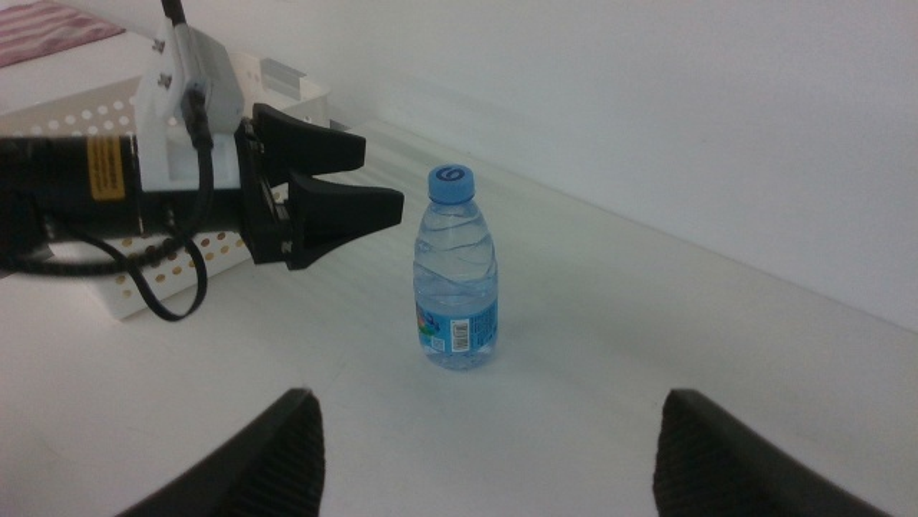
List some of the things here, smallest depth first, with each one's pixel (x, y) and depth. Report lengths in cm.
- clear plastic water bottle: [455, 267], 44.4 cm
- red striped cloth: [39, 29], 117.6 cm

